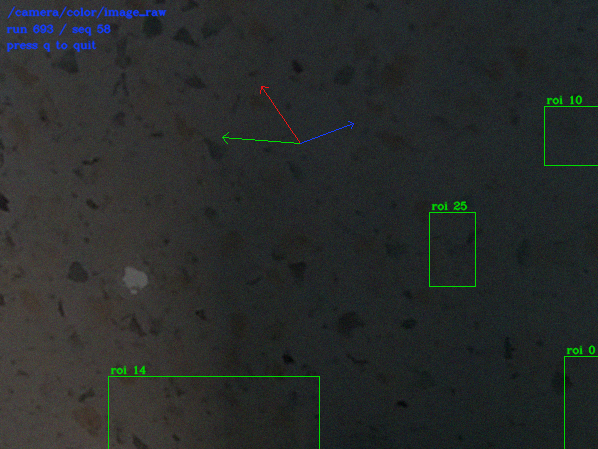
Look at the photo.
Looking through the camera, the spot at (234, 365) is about 9.6 cm away.
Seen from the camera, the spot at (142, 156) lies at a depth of 9.3 cm.
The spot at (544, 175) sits 7.9 cm from the camera.
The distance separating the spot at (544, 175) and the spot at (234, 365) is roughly 4.3 cm.
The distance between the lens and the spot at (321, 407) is 9.4 cm.
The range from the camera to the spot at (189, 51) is 8.8 cm.
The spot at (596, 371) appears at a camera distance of 8.3 cm.
